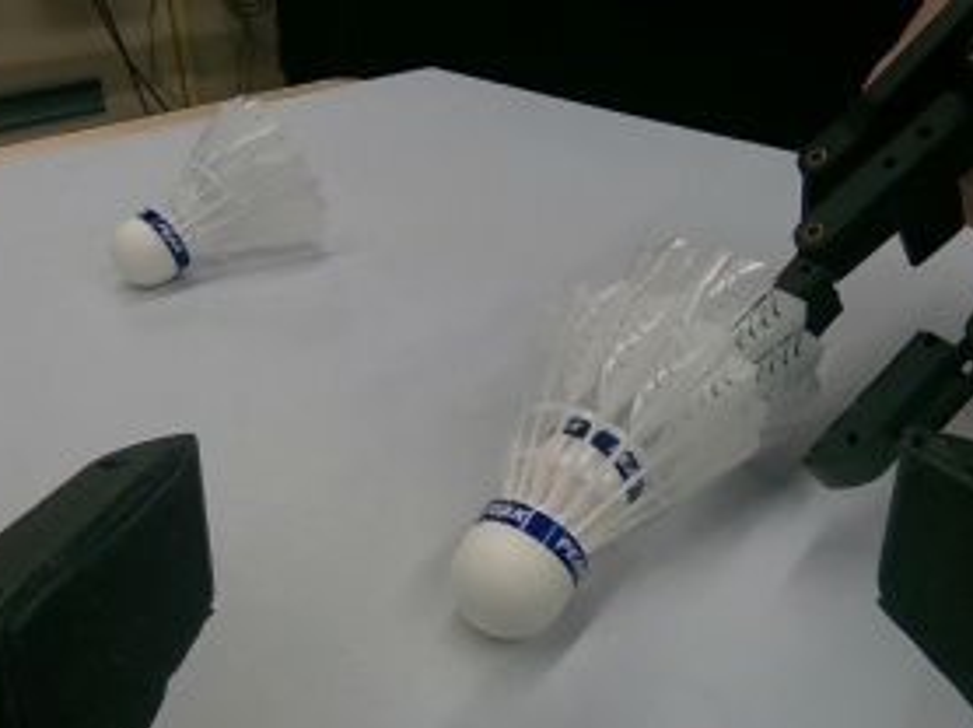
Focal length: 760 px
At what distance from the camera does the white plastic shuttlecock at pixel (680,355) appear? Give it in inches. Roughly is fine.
7 in
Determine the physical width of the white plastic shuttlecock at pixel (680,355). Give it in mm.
46 mm
